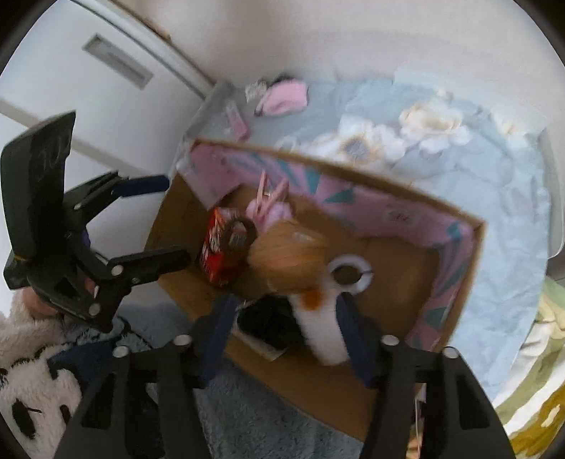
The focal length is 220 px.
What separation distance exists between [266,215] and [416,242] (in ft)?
0.513

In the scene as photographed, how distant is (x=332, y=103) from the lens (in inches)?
11.12

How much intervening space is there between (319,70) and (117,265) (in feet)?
1.231

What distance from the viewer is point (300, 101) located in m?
0.307

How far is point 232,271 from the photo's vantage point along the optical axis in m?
0.251

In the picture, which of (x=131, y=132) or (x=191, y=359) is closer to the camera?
(x=191, y=359)

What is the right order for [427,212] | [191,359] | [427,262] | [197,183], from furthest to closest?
[197,183]
[427,262]
[427,212]
[191,359]

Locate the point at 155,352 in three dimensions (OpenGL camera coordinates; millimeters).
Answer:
(-51, -49, -68)

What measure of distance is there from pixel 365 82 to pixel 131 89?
46.6cm

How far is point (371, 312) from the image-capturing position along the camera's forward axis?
0.196 metres

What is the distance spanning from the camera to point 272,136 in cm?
31.5

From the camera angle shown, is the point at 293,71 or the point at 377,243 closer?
the point at 377,243

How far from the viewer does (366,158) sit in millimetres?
242

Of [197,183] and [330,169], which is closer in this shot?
[330,169]

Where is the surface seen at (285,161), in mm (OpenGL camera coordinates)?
(3, 57, -180)

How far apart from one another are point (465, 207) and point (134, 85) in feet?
2.048

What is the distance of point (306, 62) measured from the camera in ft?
0.936

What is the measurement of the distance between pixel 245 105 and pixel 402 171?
1.009ft

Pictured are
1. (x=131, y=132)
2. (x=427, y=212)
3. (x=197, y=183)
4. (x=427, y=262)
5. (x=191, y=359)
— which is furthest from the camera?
(x=131, y=132)

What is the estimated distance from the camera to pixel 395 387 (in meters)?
0.048

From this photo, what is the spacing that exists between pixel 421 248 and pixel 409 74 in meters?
0.255

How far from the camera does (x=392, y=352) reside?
6.4cm

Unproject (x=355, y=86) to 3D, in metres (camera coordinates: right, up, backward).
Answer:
(0.109, 0.217, -0.270)
